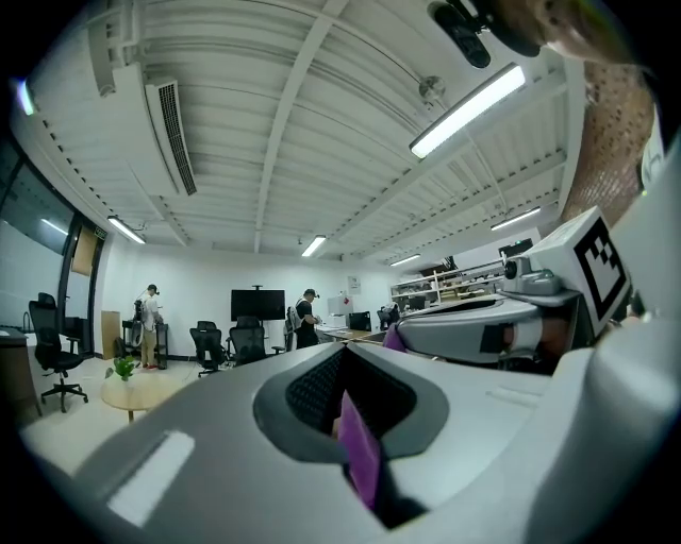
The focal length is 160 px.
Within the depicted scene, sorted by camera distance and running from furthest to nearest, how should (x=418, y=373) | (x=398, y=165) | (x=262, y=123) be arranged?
(x=398, y=165) > (x=262, y=123) > (x=418, y=373)

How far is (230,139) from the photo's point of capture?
142.1 centimetres

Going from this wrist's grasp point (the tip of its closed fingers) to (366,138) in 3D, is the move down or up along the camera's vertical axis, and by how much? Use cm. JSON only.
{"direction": "up", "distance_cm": 155.4}

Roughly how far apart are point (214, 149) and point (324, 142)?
1.41 m

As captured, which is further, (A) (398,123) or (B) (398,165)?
(B) (398,165)

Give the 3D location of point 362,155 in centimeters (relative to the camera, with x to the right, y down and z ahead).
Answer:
(27.0, -139.8, 193.1)

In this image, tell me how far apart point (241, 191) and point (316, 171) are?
4.102ft

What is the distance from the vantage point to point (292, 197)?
2.50 meters

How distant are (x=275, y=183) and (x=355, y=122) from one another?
1.41 m

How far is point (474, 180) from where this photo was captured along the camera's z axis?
2.25 m

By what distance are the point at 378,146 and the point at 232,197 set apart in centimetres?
235.6

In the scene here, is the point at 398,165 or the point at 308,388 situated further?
the point at 398,165

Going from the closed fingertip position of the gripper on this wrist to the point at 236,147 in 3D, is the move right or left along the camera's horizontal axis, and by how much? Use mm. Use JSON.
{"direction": "left", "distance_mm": 1308}

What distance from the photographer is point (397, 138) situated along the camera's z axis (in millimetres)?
1701

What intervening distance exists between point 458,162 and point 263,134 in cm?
274.1

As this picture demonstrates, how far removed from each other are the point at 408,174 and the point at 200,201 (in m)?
3.47

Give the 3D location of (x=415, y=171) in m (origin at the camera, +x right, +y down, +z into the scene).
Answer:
(1.094, -1.318, 2.108)

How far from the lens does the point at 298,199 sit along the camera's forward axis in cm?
256.1

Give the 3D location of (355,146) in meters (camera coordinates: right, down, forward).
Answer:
(0.175, -1.447, 1.795)

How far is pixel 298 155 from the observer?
6.023ft

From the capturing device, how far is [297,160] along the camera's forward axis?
1903mm

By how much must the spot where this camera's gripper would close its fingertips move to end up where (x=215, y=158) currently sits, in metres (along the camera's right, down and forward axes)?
(-1.675, -1.385, 1.473)

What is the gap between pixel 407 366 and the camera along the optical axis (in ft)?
0.25

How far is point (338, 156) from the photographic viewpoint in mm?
1923

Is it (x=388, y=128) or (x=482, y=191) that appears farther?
(x=482, y=191)

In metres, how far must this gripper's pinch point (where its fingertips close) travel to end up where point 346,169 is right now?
2.43

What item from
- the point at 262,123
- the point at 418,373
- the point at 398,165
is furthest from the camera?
the point at 398,165
